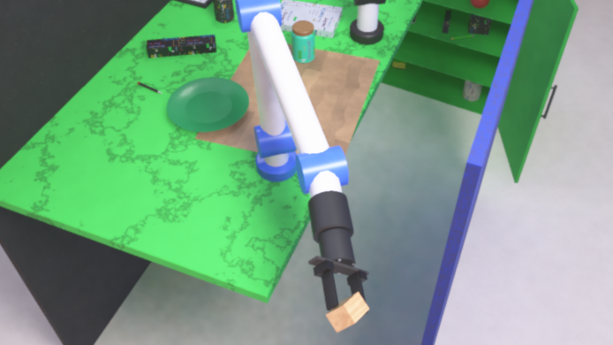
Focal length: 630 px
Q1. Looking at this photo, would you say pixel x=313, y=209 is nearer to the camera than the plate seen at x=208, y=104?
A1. yes

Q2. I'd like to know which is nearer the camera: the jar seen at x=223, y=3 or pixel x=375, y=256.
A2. the jar seen at x=223, y=3

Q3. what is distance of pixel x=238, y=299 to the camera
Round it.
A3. 2.3 m

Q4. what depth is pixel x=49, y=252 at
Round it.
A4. 1.8 m

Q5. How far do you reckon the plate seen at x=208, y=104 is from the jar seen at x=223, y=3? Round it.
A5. 0.4 m

